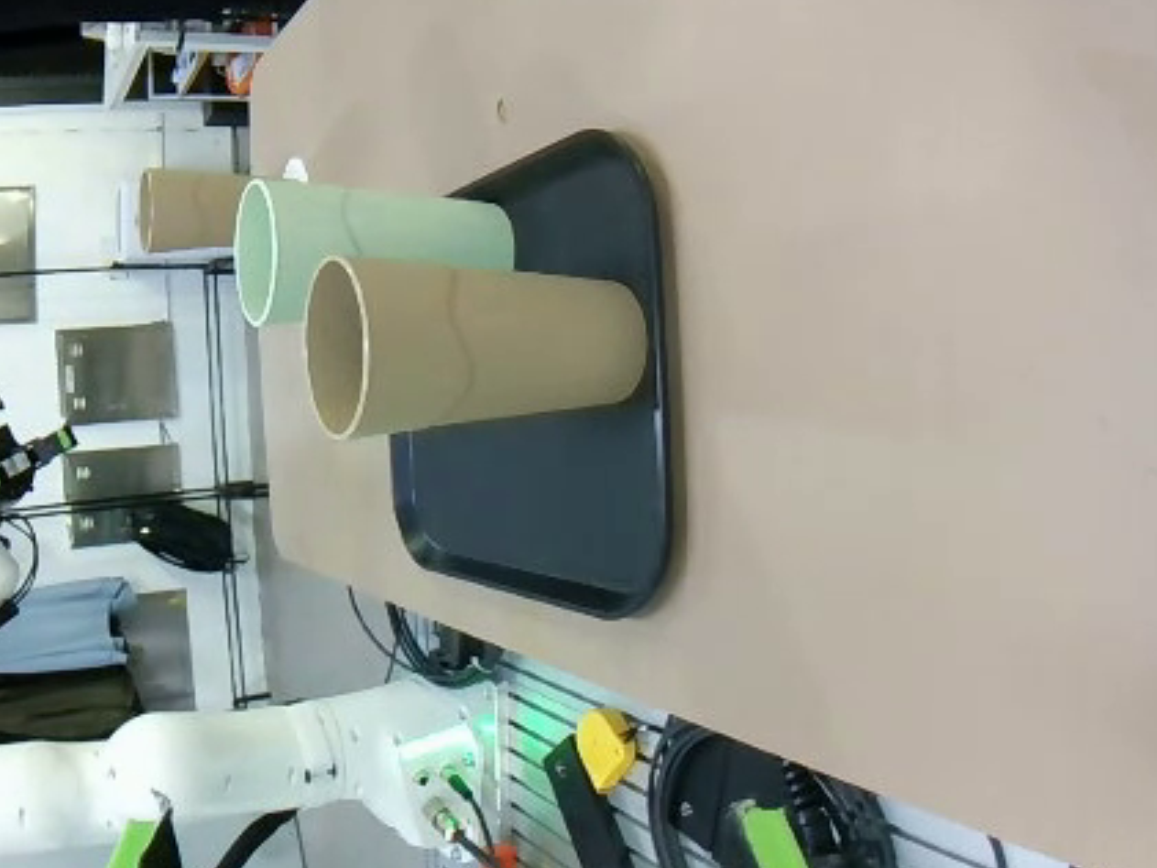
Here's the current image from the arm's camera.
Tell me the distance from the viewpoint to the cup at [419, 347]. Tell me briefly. Estimated at 428 millimeters.
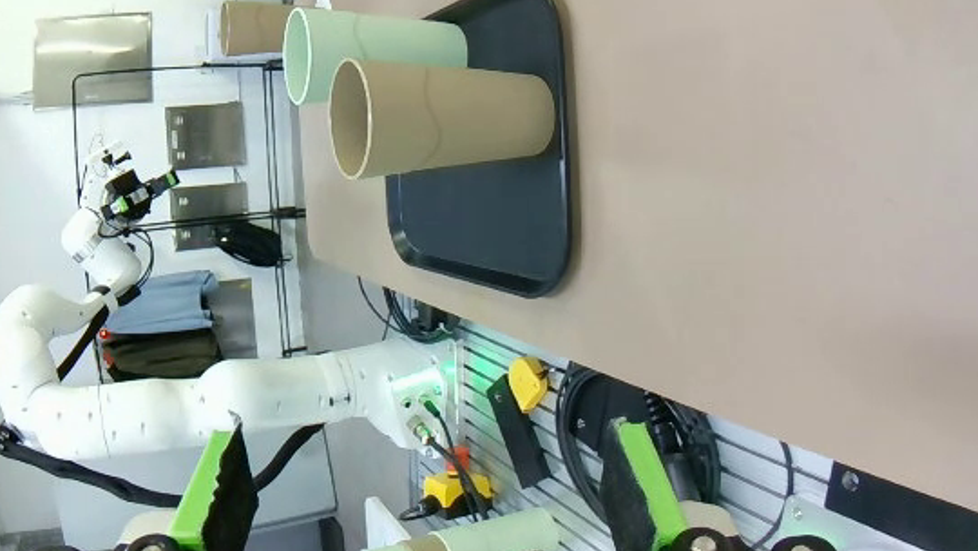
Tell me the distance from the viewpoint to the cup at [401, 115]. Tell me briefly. Estimated at 425 millimeters.
